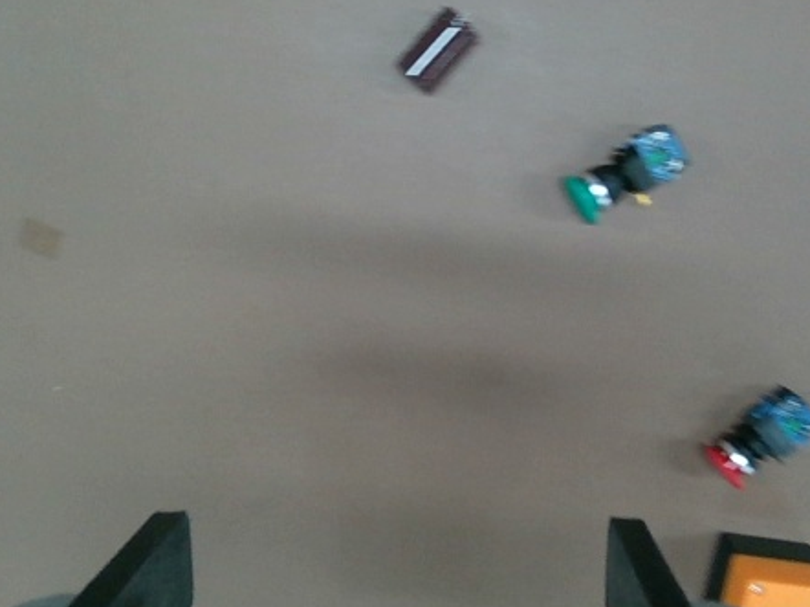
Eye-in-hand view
Of the orange block at (787, 602) and the green-capped button at (627, 176), the object with the smaller distance to the gripper's fingertips is the green-capped button.
Which way the red-capped button at (763, 437) moves to reach the green-capped button at (627, 176), left or right in the image: left.
In this shot, the vertical image direction of the red-capped button at (763, 437) with respect to the orange block at (787, 602) is up.
